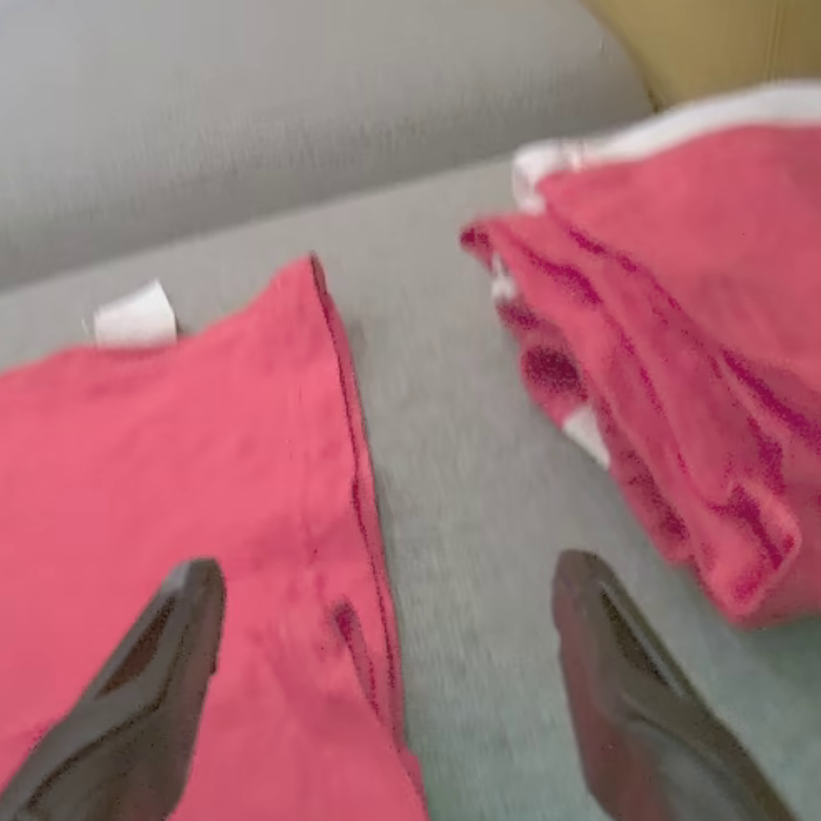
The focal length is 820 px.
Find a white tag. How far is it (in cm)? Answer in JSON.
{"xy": [134, 322], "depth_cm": 27.8}
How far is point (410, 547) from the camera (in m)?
0.193
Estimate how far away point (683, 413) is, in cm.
15.2
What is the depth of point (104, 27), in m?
0.615
